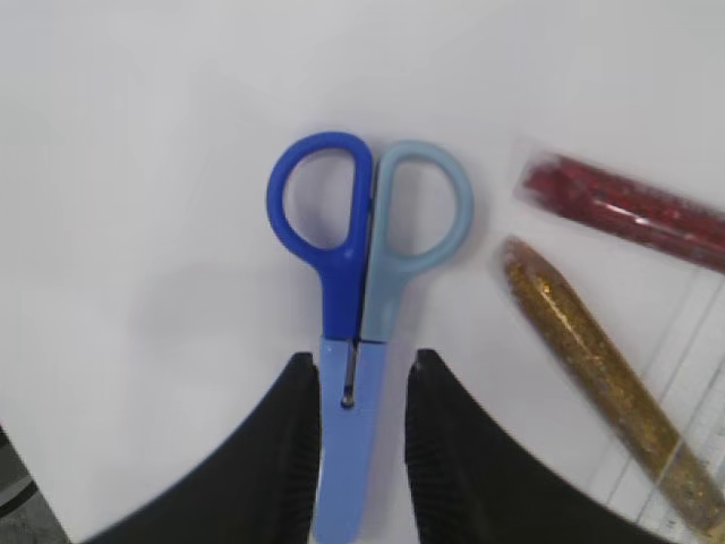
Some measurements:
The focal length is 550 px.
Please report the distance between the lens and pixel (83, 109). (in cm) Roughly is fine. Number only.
15

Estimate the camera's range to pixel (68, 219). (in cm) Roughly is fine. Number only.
16

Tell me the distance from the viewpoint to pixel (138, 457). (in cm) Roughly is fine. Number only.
17

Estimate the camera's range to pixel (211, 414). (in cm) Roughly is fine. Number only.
17

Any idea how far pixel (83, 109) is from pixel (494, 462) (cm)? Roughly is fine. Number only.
13

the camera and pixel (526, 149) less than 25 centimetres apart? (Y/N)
Y

